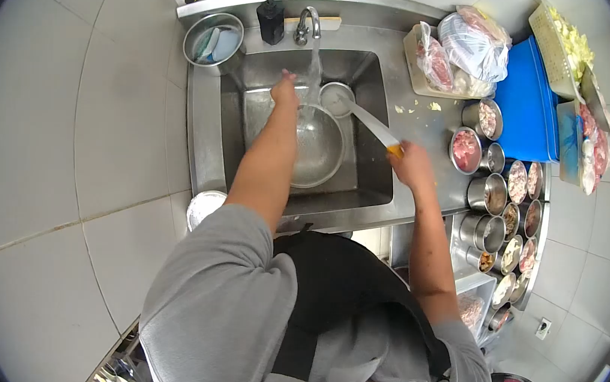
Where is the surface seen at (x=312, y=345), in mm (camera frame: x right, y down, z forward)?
(7, 138, 172)

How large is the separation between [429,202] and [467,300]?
1.976 feet

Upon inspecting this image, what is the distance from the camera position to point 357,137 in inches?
39.87

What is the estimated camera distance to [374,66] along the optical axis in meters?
0.669

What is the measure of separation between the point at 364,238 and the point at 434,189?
115.8cm

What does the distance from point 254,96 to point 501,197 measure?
1.140m

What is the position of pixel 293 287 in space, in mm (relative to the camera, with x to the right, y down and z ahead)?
(-12, 99, 223)

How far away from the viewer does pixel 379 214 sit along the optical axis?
27.29 inches

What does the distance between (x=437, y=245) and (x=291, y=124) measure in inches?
16.02

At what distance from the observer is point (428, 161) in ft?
1.425

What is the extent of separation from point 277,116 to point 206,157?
0.872ft

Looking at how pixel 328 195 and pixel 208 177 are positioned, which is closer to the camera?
pixel 208 177

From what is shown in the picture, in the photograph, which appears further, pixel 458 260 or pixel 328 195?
pixel 328 195

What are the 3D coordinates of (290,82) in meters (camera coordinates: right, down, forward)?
(-0.042, -0.305, 0.597)

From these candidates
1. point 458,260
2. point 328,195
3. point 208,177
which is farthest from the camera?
point 328,195

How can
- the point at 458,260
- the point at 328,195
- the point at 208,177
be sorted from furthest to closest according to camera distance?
the point at 328,195, the point at 458,260, the point at 208,177

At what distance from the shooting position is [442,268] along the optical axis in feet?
1.259

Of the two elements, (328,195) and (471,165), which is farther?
(328,195)

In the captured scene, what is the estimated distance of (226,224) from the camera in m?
0.256

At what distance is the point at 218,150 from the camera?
62.4cm

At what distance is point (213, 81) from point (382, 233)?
55.98 inches

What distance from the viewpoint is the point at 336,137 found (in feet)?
2.877

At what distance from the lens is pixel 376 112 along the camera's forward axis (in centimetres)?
73.3
